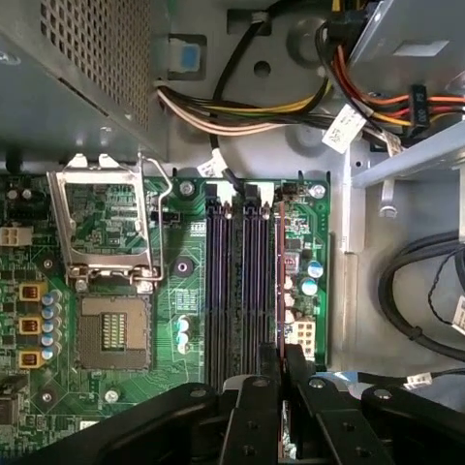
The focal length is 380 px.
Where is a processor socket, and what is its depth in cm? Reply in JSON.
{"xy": [113, 334], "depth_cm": 21.1}
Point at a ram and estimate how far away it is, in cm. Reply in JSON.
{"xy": [280, 281], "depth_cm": 20.4}
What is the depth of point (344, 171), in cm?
22.0
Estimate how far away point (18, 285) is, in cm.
21.0
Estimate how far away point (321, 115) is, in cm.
21.0
